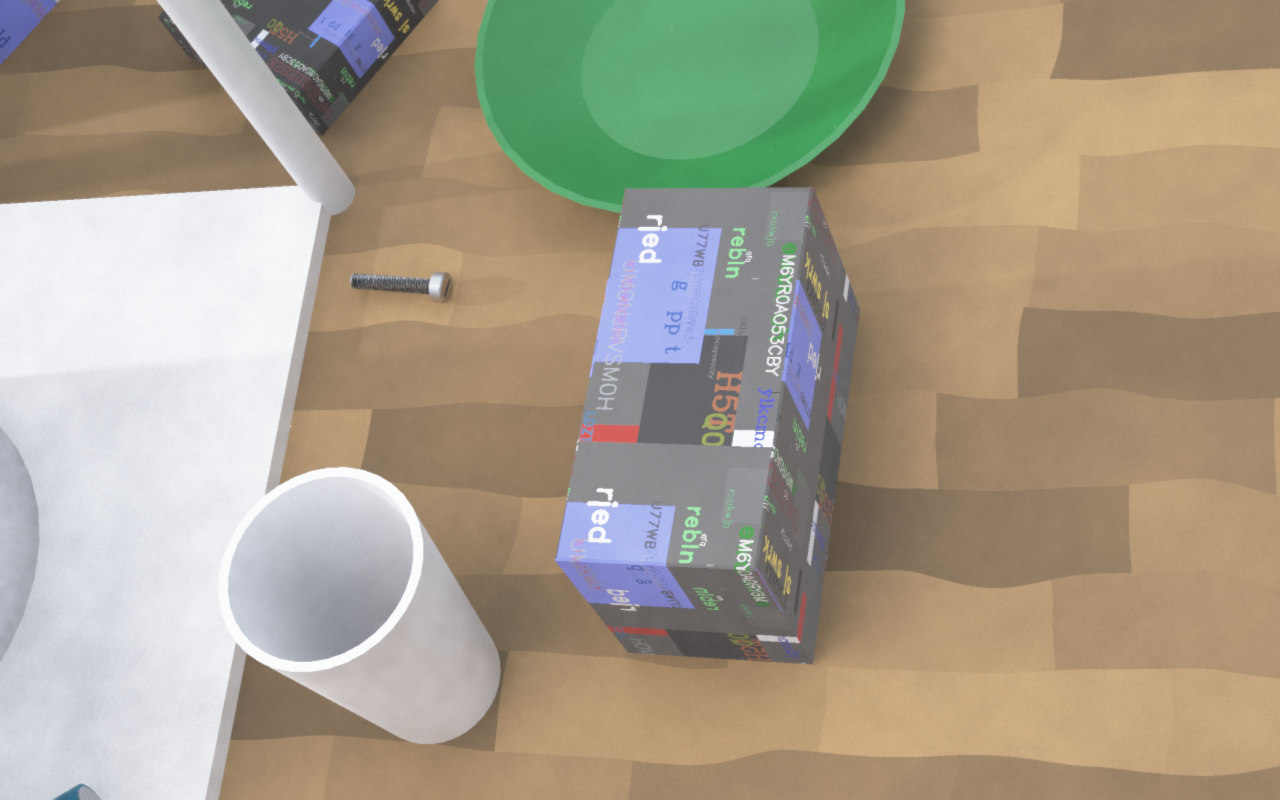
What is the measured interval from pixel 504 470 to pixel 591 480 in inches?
4.37

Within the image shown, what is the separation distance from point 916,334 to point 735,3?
6.39 inches

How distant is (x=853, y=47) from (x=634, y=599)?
23.8cm

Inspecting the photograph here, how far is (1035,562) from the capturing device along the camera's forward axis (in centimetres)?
69.4

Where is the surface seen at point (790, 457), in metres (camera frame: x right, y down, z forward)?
(0.046, 0.018, 0.664)

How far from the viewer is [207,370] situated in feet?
2.65

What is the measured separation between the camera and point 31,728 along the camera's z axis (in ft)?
2.49

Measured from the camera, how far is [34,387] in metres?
0.83

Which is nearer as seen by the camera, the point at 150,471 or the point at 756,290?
the point at 756,290

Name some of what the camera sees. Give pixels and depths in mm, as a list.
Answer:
- bolt (407, 284): 802 mm
- cup (343, 590): 709 mm

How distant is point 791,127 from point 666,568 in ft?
0.70

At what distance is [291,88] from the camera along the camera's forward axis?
833 mm

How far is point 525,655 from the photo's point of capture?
0.73 meters

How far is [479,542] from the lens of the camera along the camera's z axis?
0.75m

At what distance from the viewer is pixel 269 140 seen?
79.2cm

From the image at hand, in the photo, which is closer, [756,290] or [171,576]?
[756,290]

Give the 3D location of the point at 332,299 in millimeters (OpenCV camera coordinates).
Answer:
(-116, -38, 818)

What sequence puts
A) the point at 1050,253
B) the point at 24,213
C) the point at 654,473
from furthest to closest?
1. the point at 24,213
2. the point at 1050,253
3. the point at 654,473
